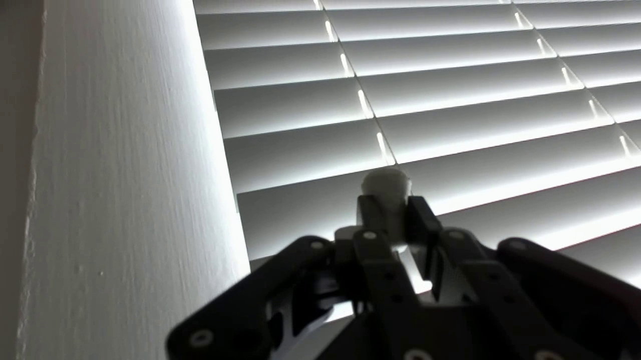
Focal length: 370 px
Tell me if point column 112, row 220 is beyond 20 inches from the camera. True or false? false
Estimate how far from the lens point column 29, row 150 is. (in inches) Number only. 10.3
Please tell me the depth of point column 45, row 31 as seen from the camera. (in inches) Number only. 12.5
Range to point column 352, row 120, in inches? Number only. 10.8
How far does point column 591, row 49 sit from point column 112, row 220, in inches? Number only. 19.0
